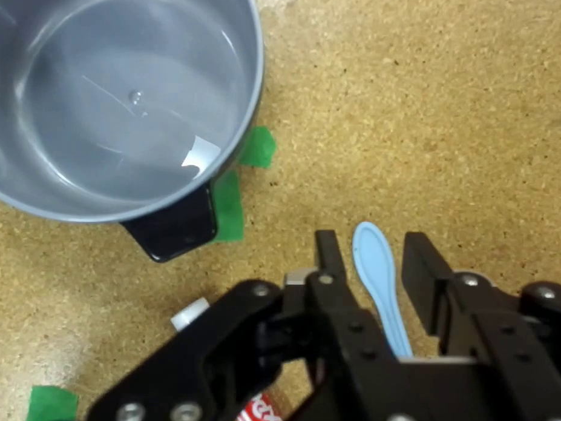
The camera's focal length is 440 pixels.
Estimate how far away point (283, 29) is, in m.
0.233
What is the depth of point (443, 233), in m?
0.237
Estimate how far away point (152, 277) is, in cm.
22.2
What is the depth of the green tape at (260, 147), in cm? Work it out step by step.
Physical size ≈ 2.1 cm
Edges: (253, 166), (266, 127)
Apparent size = sqrt((266 - 253)^2 + (166 - 127)^2) = 41 px
Distance from the camera = focal length * physical size / apparent size = 440 * 2.1 / 41 = 22.5 cm
